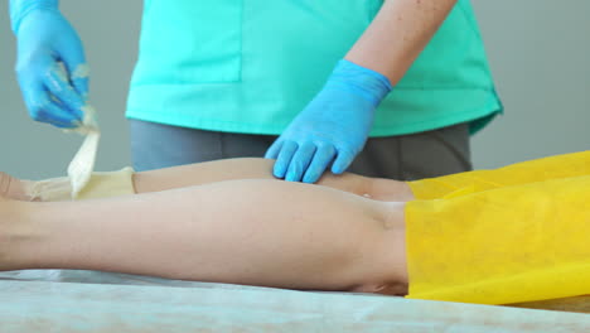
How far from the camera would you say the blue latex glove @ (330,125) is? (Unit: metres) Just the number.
1.076
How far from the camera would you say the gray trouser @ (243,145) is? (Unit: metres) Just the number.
1.190
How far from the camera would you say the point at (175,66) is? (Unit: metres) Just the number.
1.189
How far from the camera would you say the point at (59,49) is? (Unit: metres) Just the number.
1.062
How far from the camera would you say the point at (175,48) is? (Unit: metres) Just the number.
1.190
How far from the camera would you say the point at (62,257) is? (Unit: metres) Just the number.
0.851
